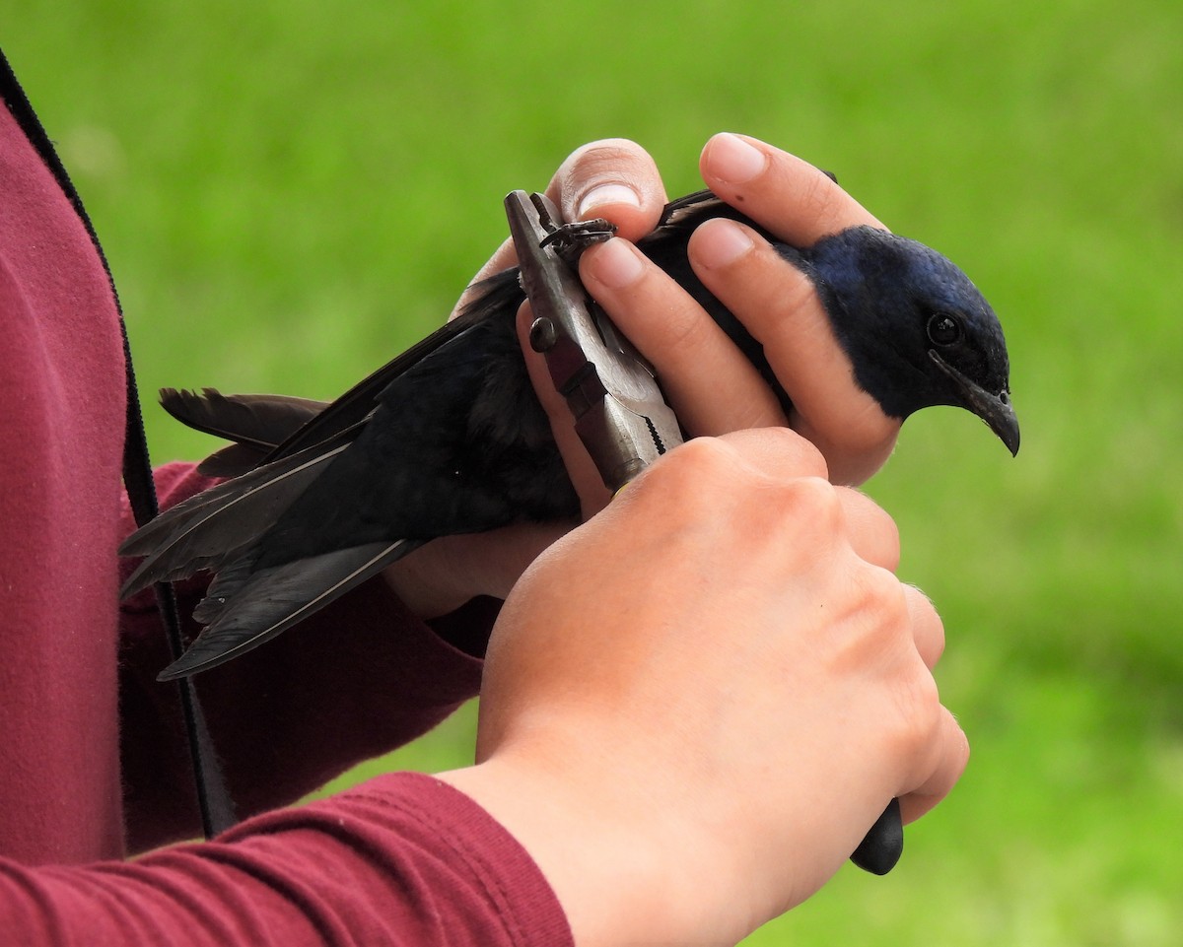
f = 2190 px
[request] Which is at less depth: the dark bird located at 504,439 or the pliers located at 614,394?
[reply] the pliers
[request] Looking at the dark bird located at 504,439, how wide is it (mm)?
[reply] ~49 millimeters
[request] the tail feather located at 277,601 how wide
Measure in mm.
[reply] ~15 millimeters
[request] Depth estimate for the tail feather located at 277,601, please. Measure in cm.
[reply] ~44.5 centimeters
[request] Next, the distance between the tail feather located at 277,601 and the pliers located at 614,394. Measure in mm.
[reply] ~90 millimeters
